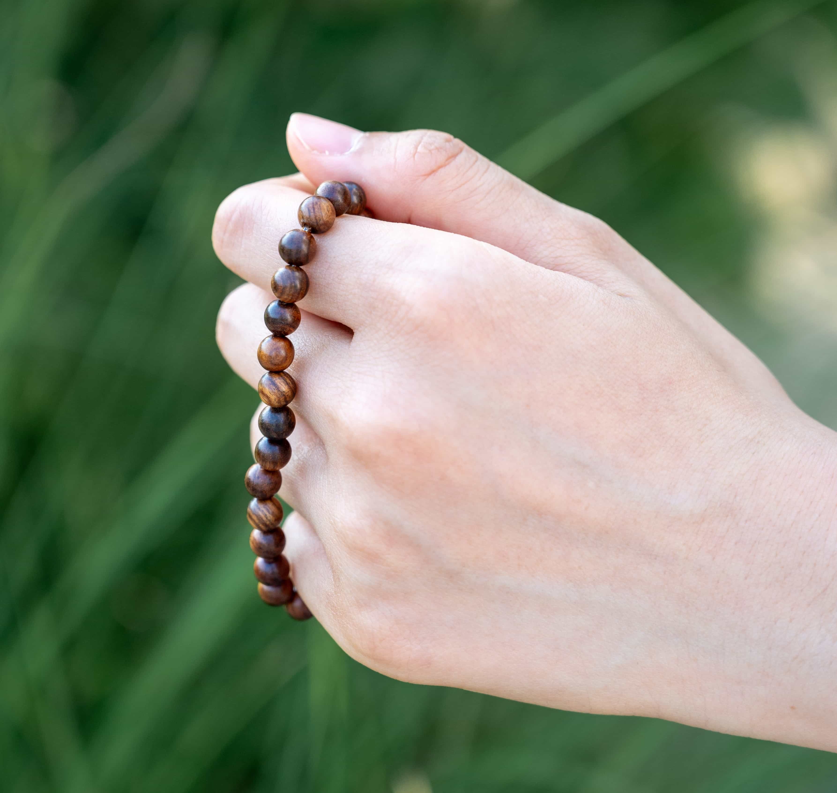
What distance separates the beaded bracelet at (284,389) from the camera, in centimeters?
20.2
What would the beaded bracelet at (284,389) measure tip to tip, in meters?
0.076
